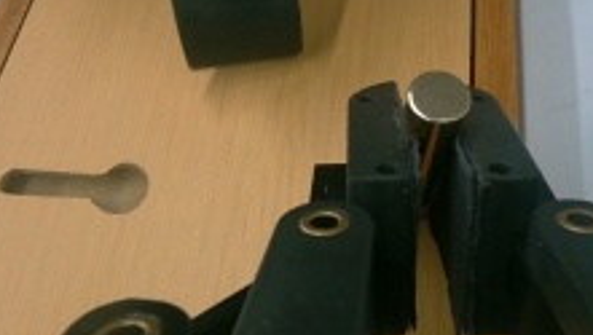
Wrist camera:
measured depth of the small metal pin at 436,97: 88 millimeters
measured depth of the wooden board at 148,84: 139 millimeters
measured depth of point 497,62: 123 millimeters
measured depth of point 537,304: 71 millimeters
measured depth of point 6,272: 121 millimeters
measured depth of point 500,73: 122 millimeters
